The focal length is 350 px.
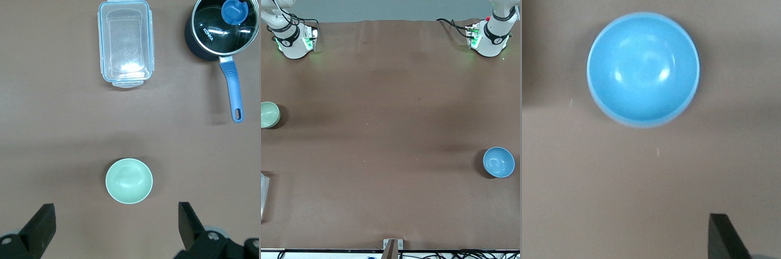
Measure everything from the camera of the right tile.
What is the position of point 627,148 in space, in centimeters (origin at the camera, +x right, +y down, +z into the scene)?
(-3.4, 2.7, 49.8)

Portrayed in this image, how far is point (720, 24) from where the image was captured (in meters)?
0.459

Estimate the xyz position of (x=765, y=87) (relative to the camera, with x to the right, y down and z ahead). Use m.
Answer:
(0.153, -0.058, 0.481)

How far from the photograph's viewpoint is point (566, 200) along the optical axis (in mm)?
514

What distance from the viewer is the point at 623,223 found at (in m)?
0.526

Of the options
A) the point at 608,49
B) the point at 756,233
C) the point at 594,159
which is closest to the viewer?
the point at 608,49

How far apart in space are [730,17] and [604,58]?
0.569 ft

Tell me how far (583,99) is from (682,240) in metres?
0.253

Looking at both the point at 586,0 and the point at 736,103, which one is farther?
the point at 736,103

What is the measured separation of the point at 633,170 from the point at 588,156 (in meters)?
0.068

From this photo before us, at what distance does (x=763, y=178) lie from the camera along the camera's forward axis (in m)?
0.514

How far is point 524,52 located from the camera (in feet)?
1.503

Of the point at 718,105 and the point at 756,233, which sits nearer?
the point at 718,105

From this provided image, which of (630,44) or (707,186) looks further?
(707,186)

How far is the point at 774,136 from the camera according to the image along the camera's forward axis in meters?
0.499

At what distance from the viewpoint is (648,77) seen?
454 mm

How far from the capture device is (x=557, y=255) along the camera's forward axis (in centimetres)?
53.6

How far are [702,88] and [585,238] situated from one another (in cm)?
27.9

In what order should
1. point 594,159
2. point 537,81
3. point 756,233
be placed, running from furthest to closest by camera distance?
point 756,233 > point 594,159 > point 537,81

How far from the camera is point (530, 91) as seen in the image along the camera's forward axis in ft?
1.550

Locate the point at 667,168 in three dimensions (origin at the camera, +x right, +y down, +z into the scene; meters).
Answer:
(0.022, 0.055, 0.507)

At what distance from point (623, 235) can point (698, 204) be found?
4.69 inches

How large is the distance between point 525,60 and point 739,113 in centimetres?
30.2
